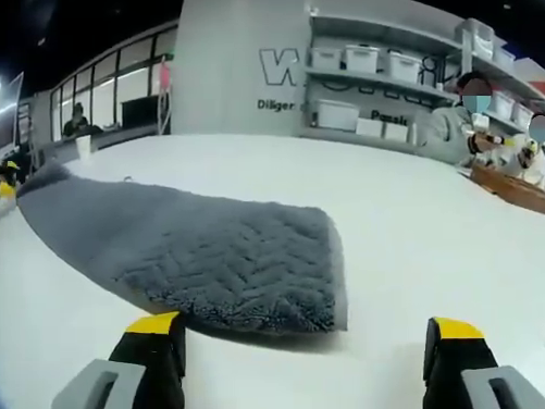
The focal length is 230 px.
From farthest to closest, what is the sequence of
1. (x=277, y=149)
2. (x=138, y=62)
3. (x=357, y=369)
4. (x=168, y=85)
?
(x=138, y=62) > (x=168, y=85) > (x=277, y=149) > (x=357, y=369)

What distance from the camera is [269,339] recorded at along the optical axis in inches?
4.57

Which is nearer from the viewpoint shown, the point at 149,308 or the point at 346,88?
the point at 149,308

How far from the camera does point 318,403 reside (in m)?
0.078

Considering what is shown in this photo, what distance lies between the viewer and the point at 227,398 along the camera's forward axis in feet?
0.263

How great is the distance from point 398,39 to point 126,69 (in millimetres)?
4269

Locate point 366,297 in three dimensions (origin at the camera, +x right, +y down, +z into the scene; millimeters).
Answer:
(66, 67, 146)

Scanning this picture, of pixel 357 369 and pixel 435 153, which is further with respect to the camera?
pixel 435 153

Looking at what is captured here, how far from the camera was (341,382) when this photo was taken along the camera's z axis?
8.8cm

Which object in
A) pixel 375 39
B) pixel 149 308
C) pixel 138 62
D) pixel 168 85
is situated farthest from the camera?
pixel 138 62

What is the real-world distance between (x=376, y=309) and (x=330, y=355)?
0.051 m

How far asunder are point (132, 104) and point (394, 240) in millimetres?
4178

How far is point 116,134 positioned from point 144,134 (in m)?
0.445

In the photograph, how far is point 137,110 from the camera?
3083 mm

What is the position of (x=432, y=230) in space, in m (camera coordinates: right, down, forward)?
(0.199, 0.031, 0.237)

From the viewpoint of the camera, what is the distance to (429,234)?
0.227m

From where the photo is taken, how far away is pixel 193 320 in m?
0.123

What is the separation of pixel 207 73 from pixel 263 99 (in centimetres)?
80.2

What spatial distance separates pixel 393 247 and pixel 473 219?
0.218 m

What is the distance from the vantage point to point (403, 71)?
1488 millimetres

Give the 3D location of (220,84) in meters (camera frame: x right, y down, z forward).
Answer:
(-0.654, -1.433, 2.444)

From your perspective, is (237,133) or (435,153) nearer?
(435,153)

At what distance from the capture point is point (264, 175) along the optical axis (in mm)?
412
